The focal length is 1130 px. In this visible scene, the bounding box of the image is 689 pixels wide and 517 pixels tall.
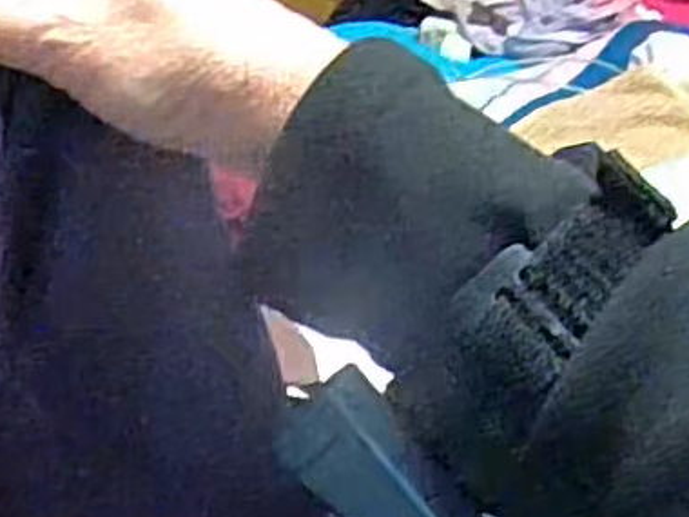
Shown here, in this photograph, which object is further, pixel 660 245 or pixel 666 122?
pixel 666 122

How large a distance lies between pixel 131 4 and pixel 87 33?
0.044 ft

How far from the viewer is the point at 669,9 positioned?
1.776 meters

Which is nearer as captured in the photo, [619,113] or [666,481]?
[666,481]

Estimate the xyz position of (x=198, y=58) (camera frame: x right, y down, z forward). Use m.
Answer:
(-0.035, -0.048, 0.269)

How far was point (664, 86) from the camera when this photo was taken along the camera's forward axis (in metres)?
1.127

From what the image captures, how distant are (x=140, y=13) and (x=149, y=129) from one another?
0.029 metres

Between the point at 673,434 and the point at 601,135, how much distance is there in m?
0.930

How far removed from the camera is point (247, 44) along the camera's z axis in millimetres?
273

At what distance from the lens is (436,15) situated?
1.666 metres

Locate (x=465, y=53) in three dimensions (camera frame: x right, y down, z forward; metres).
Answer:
(0.172, -0.293, 1.593)

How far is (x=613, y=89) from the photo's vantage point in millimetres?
1161

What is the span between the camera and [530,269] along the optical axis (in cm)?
24.5

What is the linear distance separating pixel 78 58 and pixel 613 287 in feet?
0.456

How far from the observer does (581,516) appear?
9.64 inches

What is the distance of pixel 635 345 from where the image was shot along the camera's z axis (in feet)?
0.766

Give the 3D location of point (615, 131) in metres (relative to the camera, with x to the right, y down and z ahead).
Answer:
(0.274, -0.128, 1.126)

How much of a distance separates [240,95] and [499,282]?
0.077 meters

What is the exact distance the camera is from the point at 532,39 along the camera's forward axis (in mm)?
1575

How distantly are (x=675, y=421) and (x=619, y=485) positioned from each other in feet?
0.062
